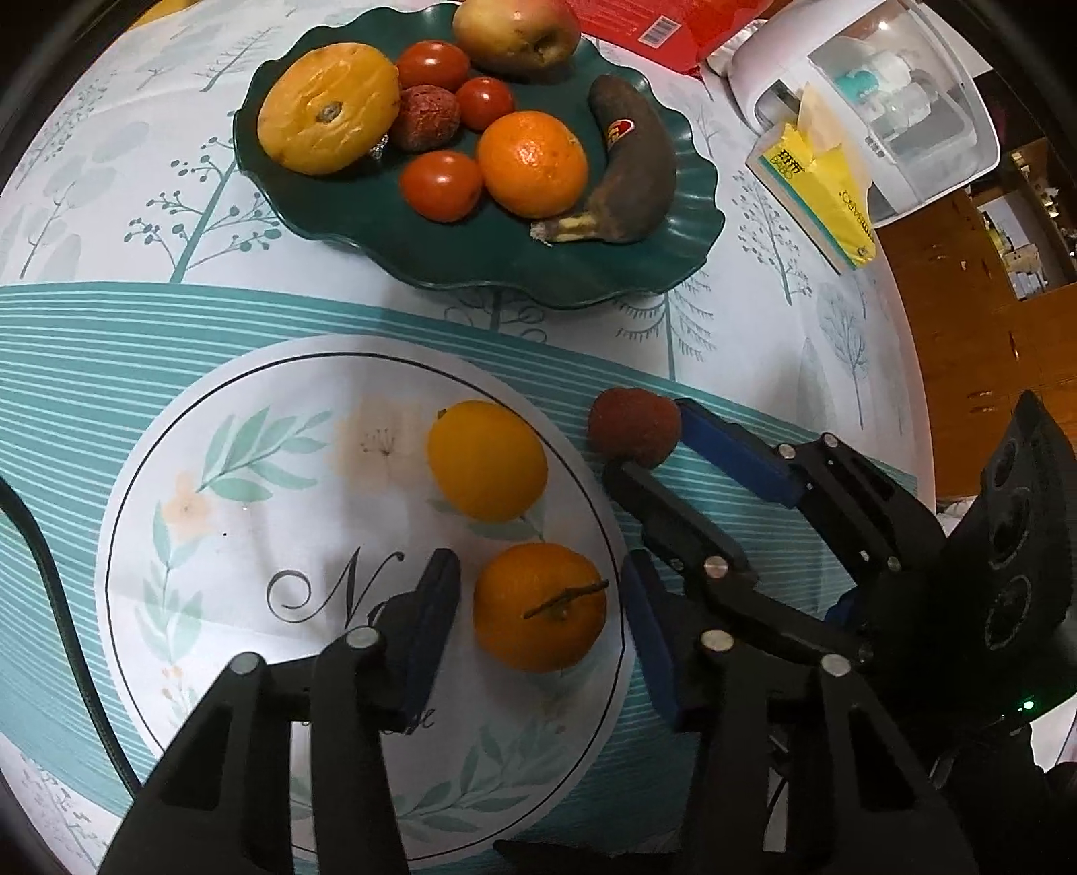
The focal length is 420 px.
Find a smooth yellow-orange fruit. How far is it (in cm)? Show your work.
Pixel: (488, 460)
Opposite edges: (440, 415), (530, 505)
Span in pixels = sqrt((530 - 440)^2 + (505 - 415)^2) = 127 px
Physical span: about 3.6 cm
Depth = focal length * physical span / span in pixels = 420 * 3.6 / 127 = 11.9 cm
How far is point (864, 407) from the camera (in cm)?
25.9
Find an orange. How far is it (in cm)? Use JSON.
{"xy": [532, 162], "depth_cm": 11.8}
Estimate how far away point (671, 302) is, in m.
0.18
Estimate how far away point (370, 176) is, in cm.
12.8
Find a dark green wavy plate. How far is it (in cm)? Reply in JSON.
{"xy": [357, 204], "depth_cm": 12.2}
